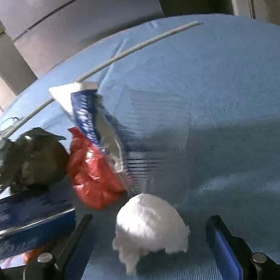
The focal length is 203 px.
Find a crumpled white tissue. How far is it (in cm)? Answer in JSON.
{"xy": [150, 225], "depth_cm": 10.4}
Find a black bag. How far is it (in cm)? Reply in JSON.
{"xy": [28, 159], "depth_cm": 15.3}
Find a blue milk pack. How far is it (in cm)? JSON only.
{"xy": [90, 119], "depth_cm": 11.0}
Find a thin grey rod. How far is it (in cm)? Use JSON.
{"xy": [114, 59], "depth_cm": 37.0}
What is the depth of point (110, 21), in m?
0.537
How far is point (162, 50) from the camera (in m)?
0.324
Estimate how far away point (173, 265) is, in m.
0.127
